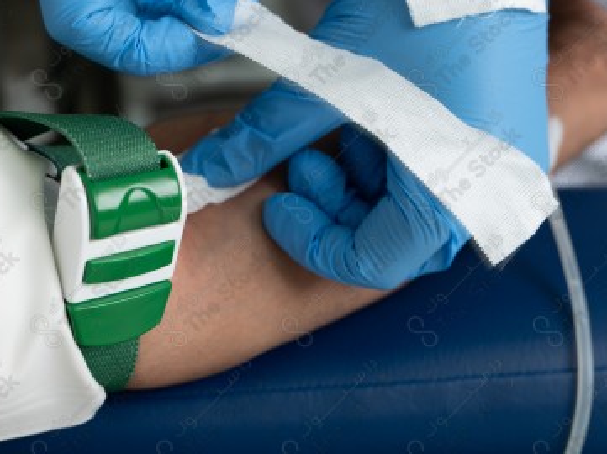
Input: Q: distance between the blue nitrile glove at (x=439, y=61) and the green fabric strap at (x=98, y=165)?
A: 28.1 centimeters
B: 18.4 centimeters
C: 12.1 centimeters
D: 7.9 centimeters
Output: C: 12.1 centimeters
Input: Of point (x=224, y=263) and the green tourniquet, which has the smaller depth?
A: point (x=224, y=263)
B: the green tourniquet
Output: B: the green tourniquet
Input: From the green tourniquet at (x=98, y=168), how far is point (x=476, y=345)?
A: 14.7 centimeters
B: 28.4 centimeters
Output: A: 14.7 centimeters
